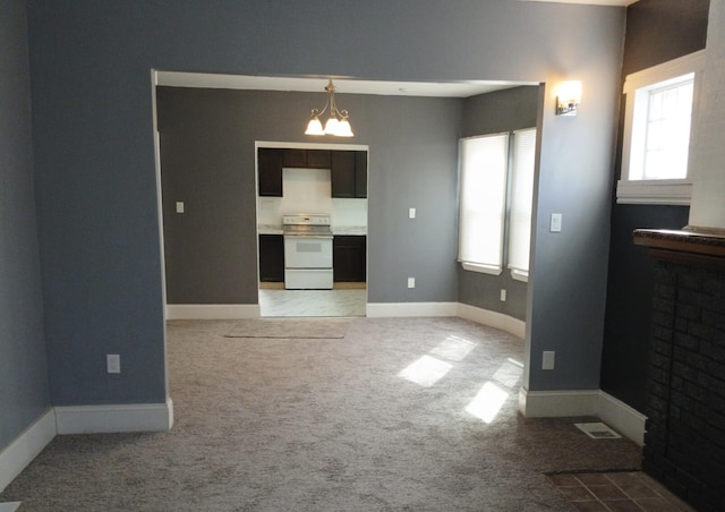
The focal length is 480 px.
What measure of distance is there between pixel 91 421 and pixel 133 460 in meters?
0.52

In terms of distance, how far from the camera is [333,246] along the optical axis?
7.93 m

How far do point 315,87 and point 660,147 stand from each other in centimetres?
367

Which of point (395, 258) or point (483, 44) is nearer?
point (483, 44)

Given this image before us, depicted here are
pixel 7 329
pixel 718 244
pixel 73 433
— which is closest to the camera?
pixel 718 244

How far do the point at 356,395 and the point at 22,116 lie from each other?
2809mm

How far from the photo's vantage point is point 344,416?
3334mm

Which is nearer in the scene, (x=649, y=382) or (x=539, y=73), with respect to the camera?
(x=649, y=382)

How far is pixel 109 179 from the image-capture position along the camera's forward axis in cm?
292

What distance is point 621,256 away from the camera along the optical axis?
126 inches

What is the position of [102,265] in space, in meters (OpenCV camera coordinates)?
(-1.60, 0.06, 2.97)

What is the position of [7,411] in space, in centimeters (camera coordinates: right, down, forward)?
(-187, 82, 254)

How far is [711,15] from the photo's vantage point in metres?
2.32

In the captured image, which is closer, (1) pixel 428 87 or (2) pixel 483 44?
(2) pixel 483 44

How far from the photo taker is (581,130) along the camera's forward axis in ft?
10.5

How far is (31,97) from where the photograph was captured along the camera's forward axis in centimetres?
282

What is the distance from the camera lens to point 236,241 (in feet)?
19.2

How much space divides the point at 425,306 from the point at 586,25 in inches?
147

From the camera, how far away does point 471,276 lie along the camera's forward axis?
5.94 m

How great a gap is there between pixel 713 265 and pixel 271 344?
3.83 meters

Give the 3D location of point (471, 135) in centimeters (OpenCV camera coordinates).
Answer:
(131, -145, 580)

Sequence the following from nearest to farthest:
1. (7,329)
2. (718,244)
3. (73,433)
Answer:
(718,244) < (7,329) < (73,433)

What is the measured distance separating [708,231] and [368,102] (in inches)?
167
